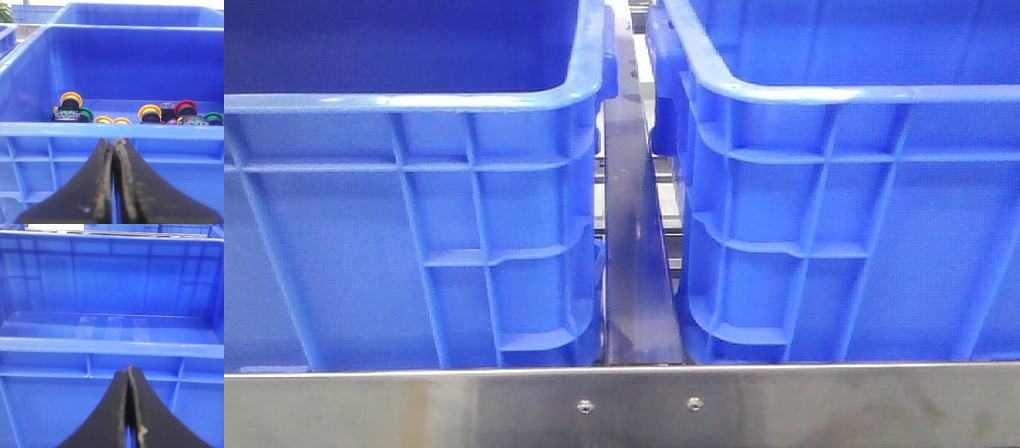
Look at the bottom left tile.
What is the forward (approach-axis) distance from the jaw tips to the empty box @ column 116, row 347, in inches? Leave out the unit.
2.0
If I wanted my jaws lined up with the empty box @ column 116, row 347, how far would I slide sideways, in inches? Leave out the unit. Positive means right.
-0.3
